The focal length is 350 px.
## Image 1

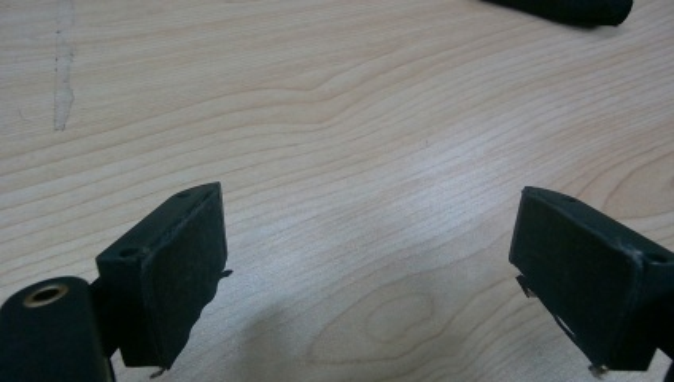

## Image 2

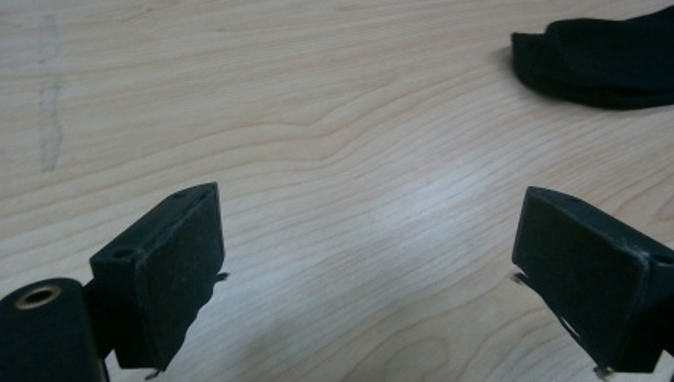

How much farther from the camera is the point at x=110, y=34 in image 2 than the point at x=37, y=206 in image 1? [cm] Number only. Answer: 8.8
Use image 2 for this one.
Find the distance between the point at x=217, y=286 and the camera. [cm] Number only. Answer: 12.6
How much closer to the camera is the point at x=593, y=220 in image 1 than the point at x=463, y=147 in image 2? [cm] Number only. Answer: 10.2
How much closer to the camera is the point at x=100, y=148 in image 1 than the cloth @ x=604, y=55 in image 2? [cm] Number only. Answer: 5.9
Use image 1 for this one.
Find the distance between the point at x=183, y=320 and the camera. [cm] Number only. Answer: 7.3
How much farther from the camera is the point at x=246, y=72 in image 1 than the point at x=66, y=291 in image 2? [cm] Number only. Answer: 12.9
